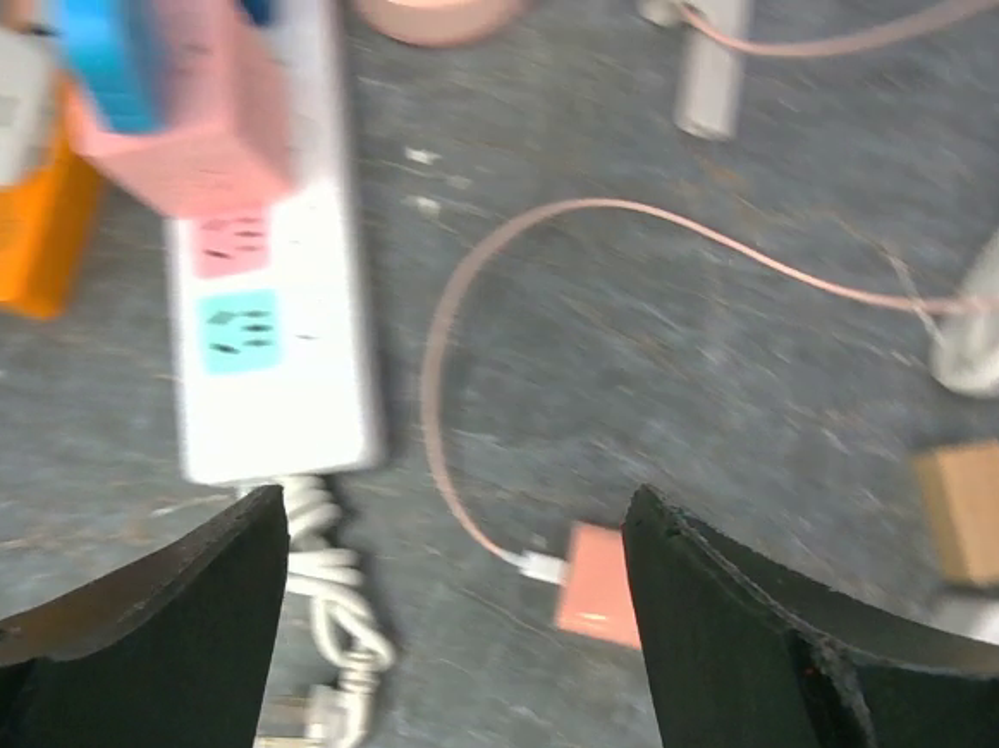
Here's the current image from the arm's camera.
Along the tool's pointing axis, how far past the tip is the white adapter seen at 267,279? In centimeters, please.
15.9 centimeters or so.

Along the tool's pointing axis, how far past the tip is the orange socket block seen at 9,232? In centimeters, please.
18.6 centimeters or so.

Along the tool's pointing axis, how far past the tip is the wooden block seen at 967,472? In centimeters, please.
7.8 centimeters or so.

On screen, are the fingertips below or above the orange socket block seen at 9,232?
The fingertips appear below the orange socket block seen at 9,232 in the image.

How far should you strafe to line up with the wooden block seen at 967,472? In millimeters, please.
About 192 millimeters right.

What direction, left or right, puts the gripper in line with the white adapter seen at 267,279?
Going by the photo, left.

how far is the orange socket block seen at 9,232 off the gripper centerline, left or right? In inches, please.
7.8 inches left, approximately.

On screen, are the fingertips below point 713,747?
No.

